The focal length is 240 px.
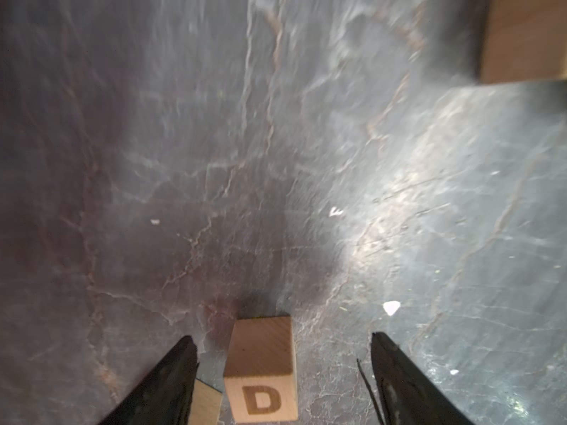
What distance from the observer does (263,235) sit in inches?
4.29

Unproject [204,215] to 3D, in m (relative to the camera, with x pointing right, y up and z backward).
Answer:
(-0.035, -0.001, -0.106)

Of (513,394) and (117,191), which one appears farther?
(513,394)

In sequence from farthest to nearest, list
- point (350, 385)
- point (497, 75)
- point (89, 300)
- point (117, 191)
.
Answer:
point (350, 385), point (89, 300), point (117, 191), point (497, 75)

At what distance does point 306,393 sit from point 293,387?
60 millimetres

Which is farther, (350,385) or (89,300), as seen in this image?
(350,385)

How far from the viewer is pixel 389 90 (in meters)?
0.087

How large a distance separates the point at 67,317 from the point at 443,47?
0.206m

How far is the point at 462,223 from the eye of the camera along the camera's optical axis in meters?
0.106

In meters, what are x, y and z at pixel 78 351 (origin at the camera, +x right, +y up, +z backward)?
(-0.117, -0.075, -0.137)

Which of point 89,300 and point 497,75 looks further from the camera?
point 89,300

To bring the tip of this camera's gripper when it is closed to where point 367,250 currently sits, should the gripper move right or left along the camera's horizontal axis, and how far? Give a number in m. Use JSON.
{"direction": "right", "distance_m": 0.039}

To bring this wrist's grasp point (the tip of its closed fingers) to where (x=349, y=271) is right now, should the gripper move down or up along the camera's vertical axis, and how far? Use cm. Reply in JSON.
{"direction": "up", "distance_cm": 2.3}

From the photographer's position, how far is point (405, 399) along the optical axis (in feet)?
0.230

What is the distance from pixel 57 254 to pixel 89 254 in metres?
0.016

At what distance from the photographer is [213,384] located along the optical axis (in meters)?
0.146

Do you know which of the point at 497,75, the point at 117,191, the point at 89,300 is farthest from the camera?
the point at 89,300

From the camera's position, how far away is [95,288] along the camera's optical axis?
120 millimetres

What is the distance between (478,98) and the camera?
88mm

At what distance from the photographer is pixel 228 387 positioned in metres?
0.102

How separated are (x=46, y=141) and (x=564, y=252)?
0.230 meters

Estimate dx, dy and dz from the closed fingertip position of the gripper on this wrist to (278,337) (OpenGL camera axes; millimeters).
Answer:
(-3, -6, -19)

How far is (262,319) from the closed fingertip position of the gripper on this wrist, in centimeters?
3.2

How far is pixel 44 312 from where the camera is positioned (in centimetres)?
12.6

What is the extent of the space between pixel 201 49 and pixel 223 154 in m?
0.034

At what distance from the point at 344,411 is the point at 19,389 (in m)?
0.204

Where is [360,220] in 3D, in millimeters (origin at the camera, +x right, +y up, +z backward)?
(34, -3, -106)
